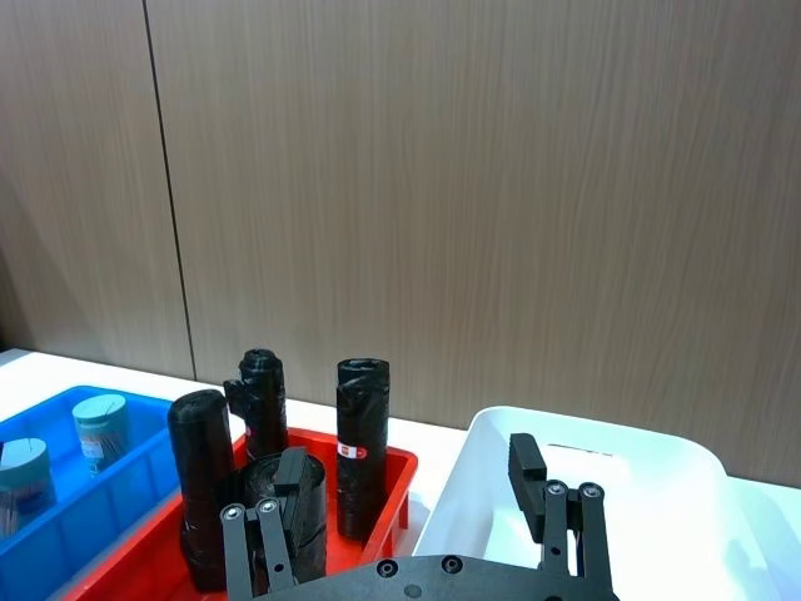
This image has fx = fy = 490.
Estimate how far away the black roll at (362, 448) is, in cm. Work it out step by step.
Actual size ~ 16.3 cm
Opposite edges: (362, 359), (362, 541)
Size in the image = 541 - 359 = 182 px
Distance = focal length * actual size / size in the image = 490 * 16.3 / 182 = 43.9 cm
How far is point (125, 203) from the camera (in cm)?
68.7
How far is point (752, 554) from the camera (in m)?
0.303
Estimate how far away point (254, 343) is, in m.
0.691
